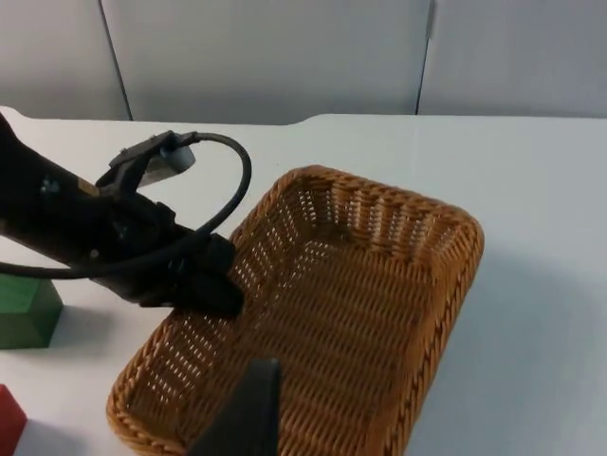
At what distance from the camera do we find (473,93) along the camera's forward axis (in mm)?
800

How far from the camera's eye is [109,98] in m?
0.837

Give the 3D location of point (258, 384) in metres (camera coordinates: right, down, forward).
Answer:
(-0.008, 0.025, 0.103)

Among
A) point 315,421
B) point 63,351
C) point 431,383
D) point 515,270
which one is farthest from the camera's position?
point 515,270

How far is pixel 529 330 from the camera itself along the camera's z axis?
1.716ft

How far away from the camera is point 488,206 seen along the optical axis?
2.113ft

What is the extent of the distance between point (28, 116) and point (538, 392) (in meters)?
0.779

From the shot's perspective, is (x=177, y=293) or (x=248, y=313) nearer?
(x=177, y=293)

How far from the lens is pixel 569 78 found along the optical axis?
30.44 inches

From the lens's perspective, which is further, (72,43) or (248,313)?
(72,43)

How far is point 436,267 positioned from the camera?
0.541 meters

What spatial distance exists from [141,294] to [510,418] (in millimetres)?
301

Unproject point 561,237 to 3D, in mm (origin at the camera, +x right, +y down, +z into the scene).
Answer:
(269, -7, 607)

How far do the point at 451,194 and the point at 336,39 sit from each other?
26.3 cm

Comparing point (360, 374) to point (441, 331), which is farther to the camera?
point (360, 374)

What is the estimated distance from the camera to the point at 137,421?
0.384 meters

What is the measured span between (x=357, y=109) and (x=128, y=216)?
0.512 meters

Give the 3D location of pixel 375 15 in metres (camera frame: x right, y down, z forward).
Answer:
(0.091, -0.287, 0.730)

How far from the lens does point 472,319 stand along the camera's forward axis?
1.744ft

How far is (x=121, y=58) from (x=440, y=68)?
0.430m

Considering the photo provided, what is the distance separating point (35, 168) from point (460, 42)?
0.581 metres

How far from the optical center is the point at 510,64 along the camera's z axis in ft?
2.508

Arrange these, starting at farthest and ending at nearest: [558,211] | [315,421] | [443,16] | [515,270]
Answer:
[443,16] > [558,211] > [515,270] > [315,421]
